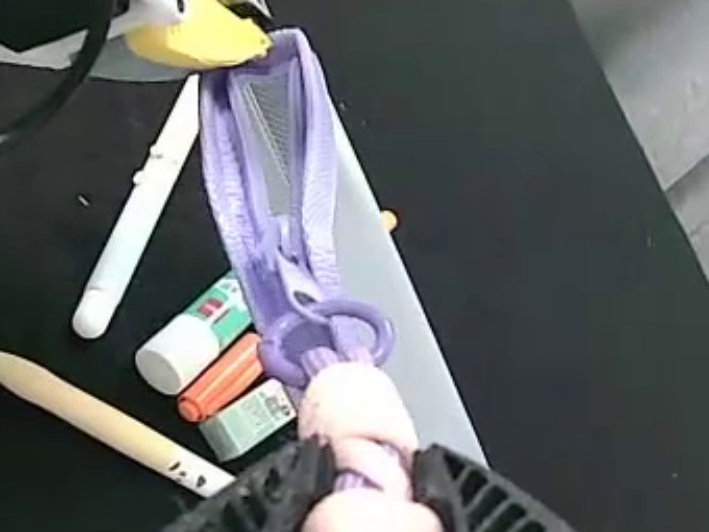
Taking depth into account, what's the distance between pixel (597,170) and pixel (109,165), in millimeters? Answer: The distance separating pixel (597,170) and pixel (109,165) is roughly 291 millimeters.
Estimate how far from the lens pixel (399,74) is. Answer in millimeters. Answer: Along the camera's viewing axis, pixel (399,74) is 476 millimeters out.
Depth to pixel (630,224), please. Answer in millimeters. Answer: Measured from the camera, pixel (630,224) is 537 millimeters away.
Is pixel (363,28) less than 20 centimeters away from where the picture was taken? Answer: no
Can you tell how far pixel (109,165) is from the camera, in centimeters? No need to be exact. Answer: The camera is separated from pixel (109,165) by 36 centimeters.
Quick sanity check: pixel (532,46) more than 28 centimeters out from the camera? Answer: yes
